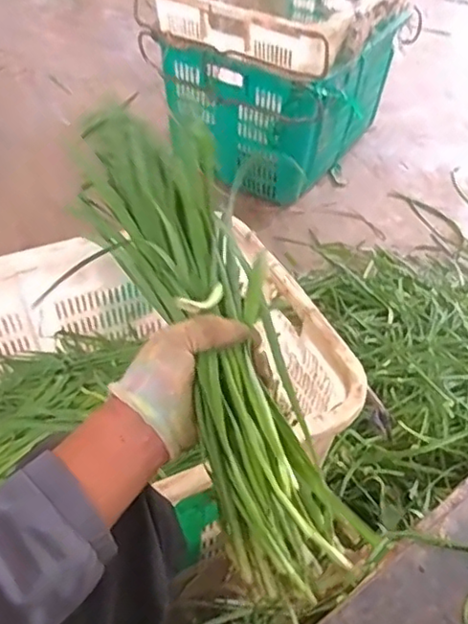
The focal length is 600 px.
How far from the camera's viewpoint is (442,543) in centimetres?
69.6

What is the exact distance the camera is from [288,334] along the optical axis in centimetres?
94.6

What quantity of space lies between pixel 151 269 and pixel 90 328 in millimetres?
596

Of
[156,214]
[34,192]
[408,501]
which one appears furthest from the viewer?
[34,192]

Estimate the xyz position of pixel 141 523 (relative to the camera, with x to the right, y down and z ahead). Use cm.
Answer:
(-7.8, 17.7, 49.4)

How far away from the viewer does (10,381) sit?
1.03 metres

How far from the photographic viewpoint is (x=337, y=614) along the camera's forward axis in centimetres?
63.9

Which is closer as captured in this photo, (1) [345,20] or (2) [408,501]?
(2) [408,501]

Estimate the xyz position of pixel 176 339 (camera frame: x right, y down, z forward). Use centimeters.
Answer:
(-4.2, 2.1, 44.6)

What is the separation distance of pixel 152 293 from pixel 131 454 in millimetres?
143

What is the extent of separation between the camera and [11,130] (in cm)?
197.7

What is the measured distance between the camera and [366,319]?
1.29 meters

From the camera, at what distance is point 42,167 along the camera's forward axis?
187.1cm

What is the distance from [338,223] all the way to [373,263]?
0.19 m

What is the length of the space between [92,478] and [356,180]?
1535mm

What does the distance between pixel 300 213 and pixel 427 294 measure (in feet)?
1.56

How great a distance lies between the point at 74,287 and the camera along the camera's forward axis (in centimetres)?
99.4

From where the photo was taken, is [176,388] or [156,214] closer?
[176,388]

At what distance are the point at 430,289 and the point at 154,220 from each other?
994 millimetres

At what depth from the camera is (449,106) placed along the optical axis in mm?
2273

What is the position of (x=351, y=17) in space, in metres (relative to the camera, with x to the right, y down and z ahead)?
(0.266, -0.656, 1.376)

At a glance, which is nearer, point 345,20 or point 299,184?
point 345,20

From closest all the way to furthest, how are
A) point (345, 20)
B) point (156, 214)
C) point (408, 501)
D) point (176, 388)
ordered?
point (176, 388), point (156, 214), point (408, 501), point (345, 20)
